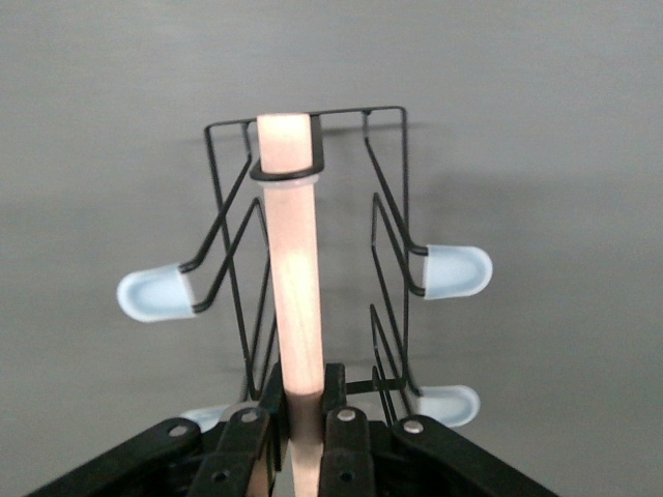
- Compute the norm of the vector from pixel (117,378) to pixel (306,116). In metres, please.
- Best guess: 0.421 m.
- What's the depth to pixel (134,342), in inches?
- Looks like 15.8 in.
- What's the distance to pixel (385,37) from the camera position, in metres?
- The depth is 0.311 m.
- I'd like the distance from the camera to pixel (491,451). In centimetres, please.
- Its depth is about 45.9 cm.
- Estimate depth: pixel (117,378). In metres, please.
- Close to 0.417 m.
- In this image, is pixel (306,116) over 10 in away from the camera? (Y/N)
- N
